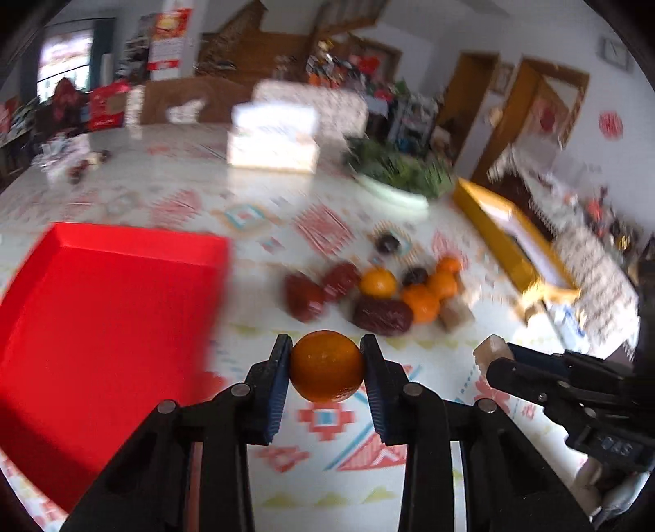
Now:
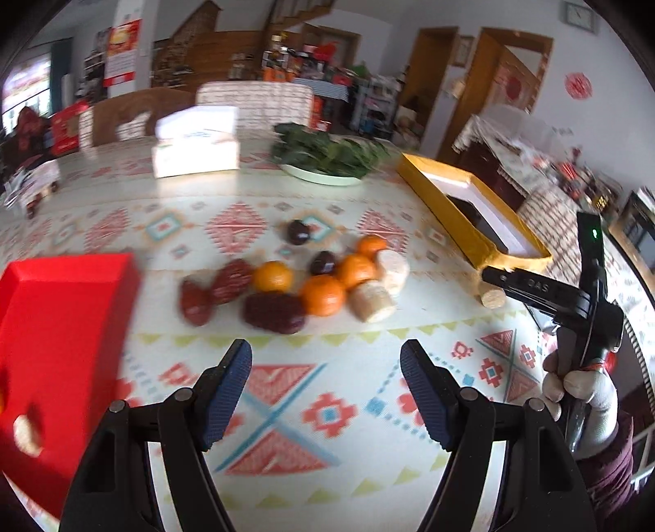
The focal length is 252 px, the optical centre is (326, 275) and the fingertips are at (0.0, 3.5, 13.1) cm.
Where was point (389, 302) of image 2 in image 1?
[470, 317]
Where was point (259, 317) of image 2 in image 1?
[369, 319]
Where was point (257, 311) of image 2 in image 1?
[366, 313]
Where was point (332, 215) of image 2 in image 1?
[407, 230]
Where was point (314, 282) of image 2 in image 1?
[414, 292]
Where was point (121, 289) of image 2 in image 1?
[219, 274]
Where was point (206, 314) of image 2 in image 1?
[321, 310]
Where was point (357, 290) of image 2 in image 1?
[446, 303]
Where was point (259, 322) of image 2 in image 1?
[368, 323]
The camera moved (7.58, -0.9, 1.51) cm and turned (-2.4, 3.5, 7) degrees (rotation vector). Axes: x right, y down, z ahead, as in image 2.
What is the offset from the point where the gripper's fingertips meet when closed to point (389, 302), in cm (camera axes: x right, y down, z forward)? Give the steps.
Same point in image 1: (470, 317)
Lens distortion: too large to triangulate
Estimated depth ≈ 20.3 cm
Right of the camera = (x - centre x) × depth / focal length = (389 - 326) × 20.3 / 252 = 5.1 cm
Down from the camera = (y - centre y) × depth / focal length = (302 - 275) × 20.3 / 252 = 2.2 cm
Offset = (right, down, depth) - fingertips = (5.1, 2.2, 20.3) - (0.0, 3.5, 13.1) = (5.1, -1.3, 7.2) cm
Is that point where the fingertips would close? no
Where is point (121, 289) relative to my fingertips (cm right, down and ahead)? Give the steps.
Same point in image 1: (219, 274)
Lens distortion: too large to triangulate
Estimated depth ≈ 15.1 cm
Right of the camera ≈ -16.3 cm
Down from the camera ≈ 1.1 cm
Offset = (right, down, depth) - fingertips = (-16.3, 1.1, 15.1) - (0.0, 3.5, 13.1) = (-16.3, -2.4, 2.0) cm
Is that point where the fingertips would close? no
